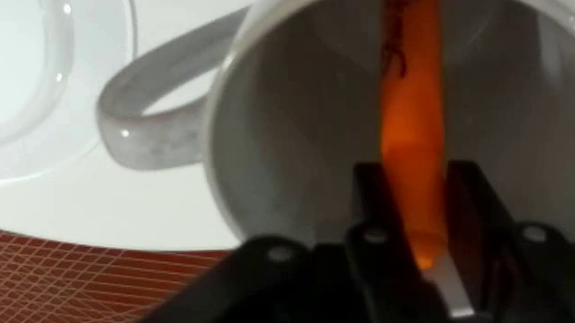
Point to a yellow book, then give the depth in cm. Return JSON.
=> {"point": null, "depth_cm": null}
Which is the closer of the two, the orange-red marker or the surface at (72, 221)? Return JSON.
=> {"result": "orange-red marker"}
